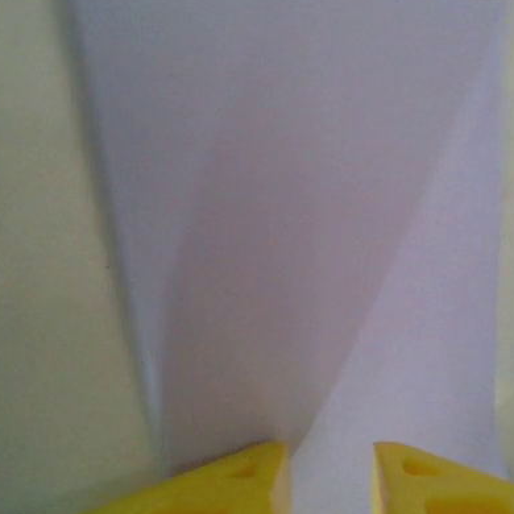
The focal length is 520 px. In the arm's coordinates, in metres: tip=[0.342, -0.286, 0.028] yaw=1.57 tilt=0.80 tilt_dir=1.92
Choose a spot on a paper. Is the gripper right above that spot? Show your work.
Paper: at (295, 128)
Going straight down, the gripper lands at: (296, 450)
Offset right in the picture ≈ 0.000 m
Offset up in the picture ≈ 0.060 m
Picture right, in the arm's axes = (cos(yaw), sin(yaw)) = (cos(1.57), sin(1.57)) = (0.001, 1.000)
Picture up, in the arm's axes = (-sin(yaw), cos(yaw)) = (-1.000, 0.001)
Move = offset right · picture right + offset up · picture up = 0.000 · (0.001, 1.000) + 0.060 · (-1.000, 0.001) = (-0.060, 0.000) m
Goal = tip + move = (0.342, -0.286) + (-0.060, 0.000) = (0.282, -0.286) m
Distance to move = √((-0.060)² + 0.000²) = 0.060 m
Lined up (within 0.02 m)? 0.060 ≥ 0.02, so no
